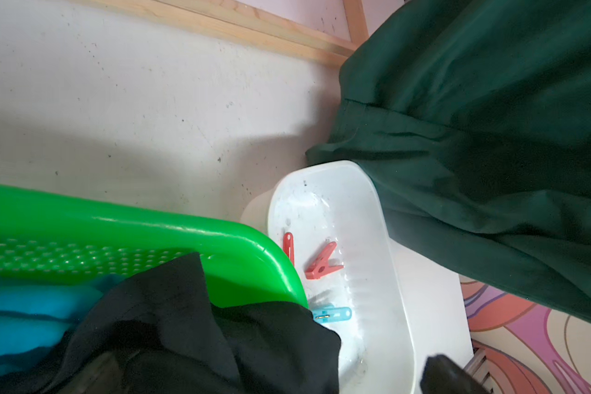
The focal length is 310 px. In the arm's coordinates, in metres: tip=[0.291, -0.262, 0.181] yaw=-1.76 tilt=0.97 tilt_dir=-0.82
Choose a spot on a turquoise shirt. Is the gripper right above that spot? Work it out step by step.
Turquoise shirt: at (25, 326)
Spot straight below the gripper: (161, 337)
Gap right in the image ≈ -0.053 m
Gap up in the image ≈ 0.005 m
Image right, in the arm's axes = (cos(yaw), sin(yaw)) = (cos(-1.76), sin(-1.76)) = (-0.188, -0.982)
Image up, in the arm's axes = (-sin(yaw), cos(yaw)) = (0.982, -0.188)
Move = gap right × image right + gap up × image up = -0.053 × (-0.188, -0.982) + 0.005 × (0.982, -0.188) = (0.015, 0.051) m
Goal = tip + move = (0.291, -0.262) + (0.015, 0.051) = (0.306, -0.211) m
Distance to move = √(0.015² + 0.051²) = 0.053 m
Lined up (within 0.02 m)? 0.053 ≥ 0.02, so no
